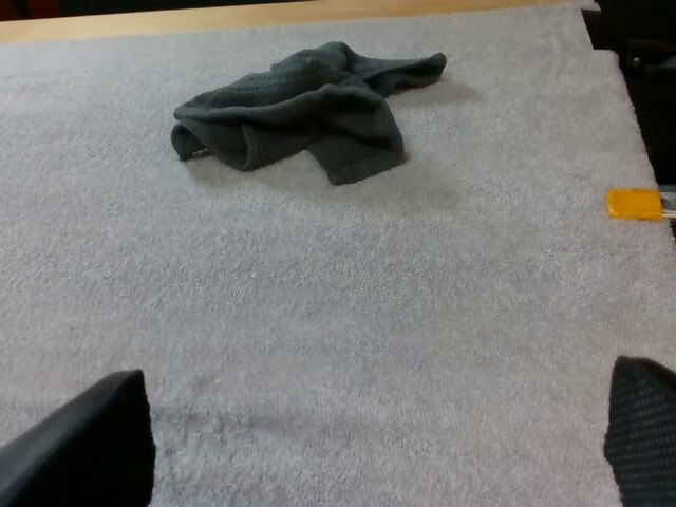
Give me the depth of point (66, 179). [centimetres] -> Maybe 55.4 centimetres.
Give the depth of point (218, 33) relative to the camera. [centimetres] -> About 68.9 centimetres.
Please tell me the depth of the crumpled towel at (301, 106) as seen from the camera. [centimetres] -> Somewhere near 50.7 centimetres.
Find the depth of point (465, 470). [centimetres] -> Roughly 34.7 centimetres from the viewpoint.
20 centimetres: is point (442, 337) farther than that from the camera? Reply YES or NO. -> YES.
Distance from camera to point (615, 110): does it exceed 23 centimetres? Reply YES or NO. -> YES.
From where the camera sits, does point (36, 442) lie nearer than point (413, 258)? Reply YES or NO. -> YES.
